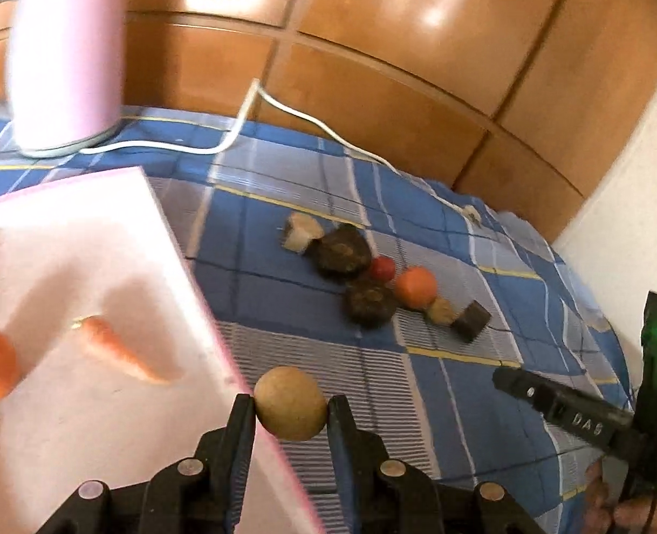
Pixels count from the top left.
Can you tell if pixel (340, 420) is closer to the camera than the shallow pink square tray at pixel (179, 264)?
yes
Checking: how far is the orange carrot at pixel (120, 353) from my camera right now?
5.6 in
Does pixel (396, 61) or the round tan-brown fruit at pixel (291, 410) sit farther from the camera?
pixel (396, 61)
